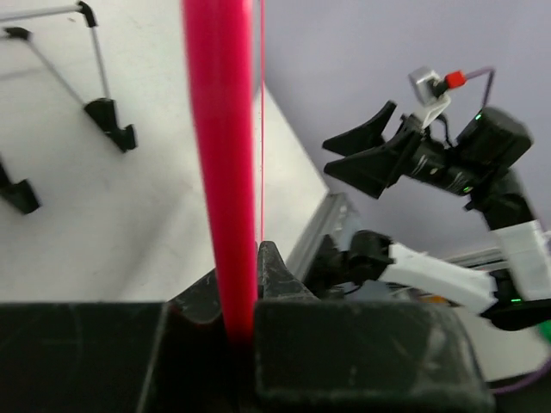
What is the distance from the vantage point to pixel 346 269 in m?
0.63

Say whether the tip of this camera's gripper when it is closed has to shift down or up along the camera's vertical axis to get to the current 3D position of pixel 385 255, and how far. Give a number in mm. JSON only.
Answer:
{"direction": "down", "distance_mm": 66}

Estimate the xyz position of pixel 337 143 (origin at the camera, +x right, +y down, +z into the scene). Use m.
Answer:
(0.105, -0.102, 0.519)

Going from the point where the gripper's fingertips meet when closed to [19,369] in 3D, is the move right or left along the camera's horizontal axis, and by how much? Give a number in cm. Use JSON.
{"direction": "left", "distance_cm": 1.8}

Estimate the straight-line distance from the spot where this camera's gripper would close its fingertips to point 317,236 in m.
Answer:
0.61

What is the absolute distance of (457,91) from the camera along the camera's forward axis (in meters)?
0.69

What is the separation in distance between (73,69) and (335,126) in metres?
0.58

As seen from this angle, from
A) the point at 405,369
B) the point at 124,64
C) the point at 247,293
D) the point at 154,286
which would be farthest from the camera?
the point at 124,64

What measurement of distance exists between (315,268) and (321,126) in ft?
1.21

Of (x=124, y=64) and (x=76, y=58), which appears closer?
(x=76, y=58)

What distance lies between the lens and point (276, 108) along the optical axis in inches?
31.89

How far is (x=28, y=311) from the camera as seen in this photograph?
35mm

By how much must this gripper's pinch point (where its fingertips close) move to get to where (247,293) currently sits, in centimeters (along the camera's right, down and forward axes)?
(0.2, -0.2, -8.9)

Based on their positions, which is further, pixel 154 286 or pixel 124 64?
pixel 124 64

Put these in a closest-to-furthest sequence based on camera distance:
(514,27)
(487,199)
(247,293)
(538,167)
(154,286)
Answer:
(247,293) < (154,286) < (487,199) < (514,27) < (538,167)

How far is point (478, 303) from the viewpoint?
58.9cm

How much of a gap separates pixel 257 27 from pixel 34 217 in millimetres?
643

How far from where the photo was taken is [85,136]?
0.40m

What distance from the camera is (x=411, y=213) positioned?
879mm

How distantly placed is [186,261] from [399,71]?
59.9cm

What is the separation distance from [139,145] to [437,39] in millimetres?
610

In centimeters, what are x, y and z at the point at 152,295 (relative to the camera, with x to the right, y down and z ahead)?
(-13.8, 10.2, 40.0)

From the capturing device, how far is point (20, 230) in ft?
1.04

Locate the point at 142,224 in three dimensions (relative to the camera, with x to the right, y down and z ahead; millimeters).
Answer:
(-158, 18, 422)

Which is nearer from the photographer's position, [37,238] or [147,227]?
[37,238]

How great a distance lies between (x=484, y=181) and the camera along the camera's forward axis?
1.482ft

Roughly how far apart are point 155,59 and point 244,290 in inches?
22.48
